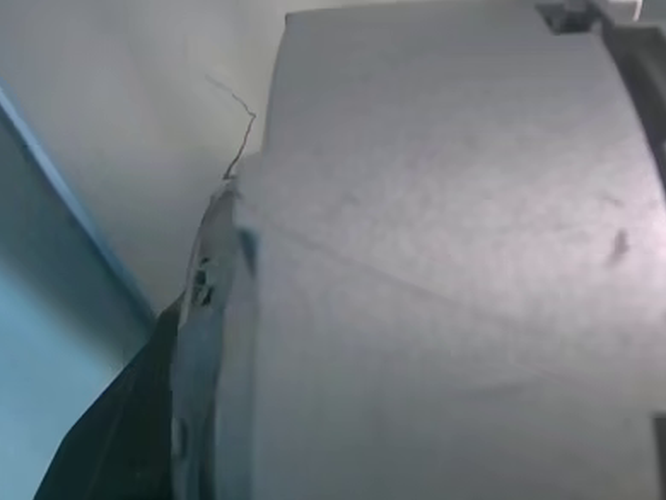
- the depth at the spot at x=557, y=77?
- 6.7 cm
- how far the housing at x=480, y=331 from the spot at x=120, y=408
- 3.9 cm
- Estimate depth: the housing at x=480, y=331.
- 5.9 cm
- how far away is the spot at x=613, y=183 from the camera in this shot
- 6.2 cm
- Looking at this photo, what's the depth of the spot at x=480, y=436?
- 5.8 cm
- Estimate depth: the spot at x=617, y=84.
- 6.5 cm
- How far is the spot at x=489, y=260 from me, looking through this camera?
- 6.1 cm
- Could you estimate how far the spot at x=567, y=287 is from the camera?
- 6.0 cm
